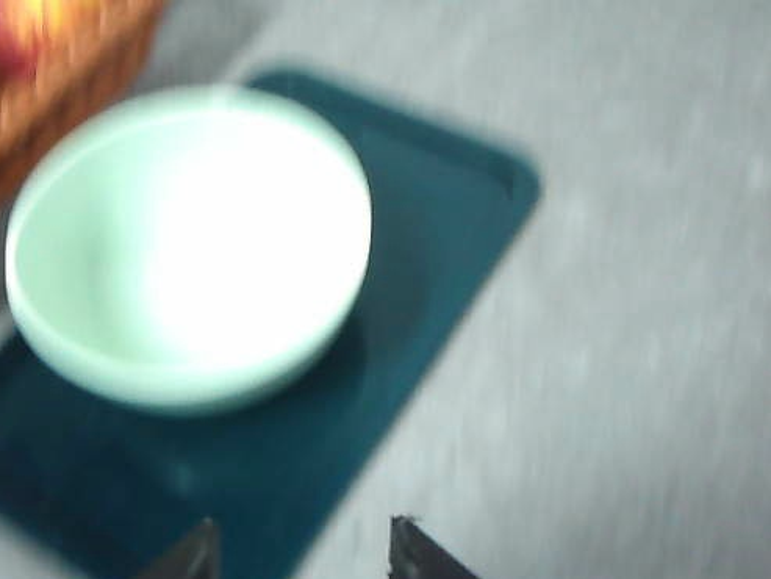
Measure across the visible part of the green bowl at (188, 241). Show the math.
Actual span: about 13.2 cm
Edges: (7, 250), (368, 250)
Span in the image = 368 - 7 = 361 px
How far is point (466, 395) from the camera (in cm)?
28.8
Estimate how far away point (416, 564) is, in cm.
10.5
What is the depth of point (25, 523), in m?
0.271
